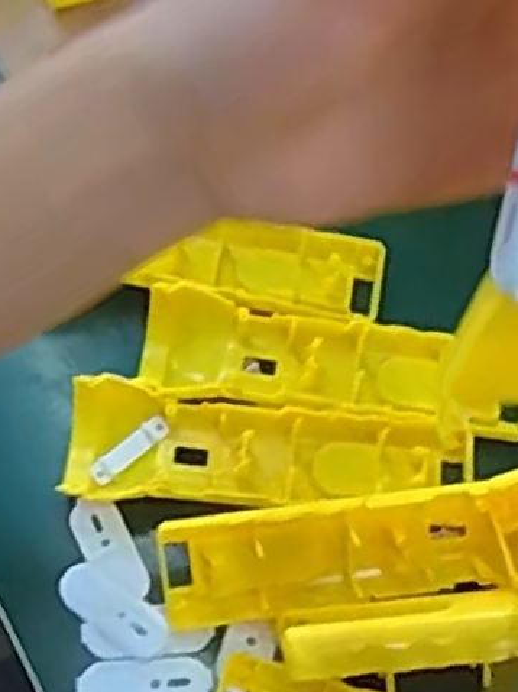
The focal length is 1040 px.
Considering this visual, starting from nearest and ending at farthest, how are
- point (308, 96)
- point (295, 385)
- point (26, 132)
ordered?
point (308, 96)
point (26, 132)
point (295, 385)

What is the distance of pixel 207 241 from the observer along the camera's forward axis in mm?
476

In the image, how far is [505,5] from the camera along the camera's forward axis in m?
0.208

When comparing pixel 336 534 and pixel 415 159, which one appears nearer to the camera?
pixel 415 159

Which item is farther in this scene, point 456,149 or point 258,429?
point 258,429

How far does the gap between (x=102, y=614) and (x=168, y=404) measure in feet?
0.290

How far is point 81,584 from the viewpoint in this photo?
40.4 cm

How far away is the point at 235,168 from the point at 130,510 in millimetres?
233

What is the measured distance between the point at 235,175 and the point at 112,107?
0.101 feet

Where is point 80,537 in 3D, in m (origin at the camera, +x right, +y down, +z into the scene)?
(-0.073, 0.078, 0.414)

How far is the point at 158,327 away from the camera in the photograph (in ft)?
1.487

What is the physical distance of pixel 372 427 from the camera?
42.7 cm

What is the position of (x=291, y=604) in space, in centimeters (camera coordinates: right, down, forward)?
(1.2, 9.9, 39.2)

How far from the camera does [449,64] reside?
0.709ft

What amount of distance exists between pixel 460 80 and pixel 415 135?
1.4 centimetres

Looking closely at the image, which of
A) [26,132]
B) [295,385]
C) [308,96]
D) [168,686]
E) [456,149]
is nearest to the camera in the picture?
[308,96]

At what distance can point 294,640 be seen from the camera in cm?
36.2

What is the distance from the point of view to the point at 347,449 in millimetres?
427

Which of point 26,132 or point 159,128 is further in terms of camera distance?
point 26,132

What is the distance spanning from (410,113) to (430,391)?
9.55 inches

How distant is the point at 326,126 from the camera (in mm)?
221

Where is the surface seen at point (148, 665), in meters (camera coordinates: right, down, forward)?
(-0.043, 0.123, 0.390)
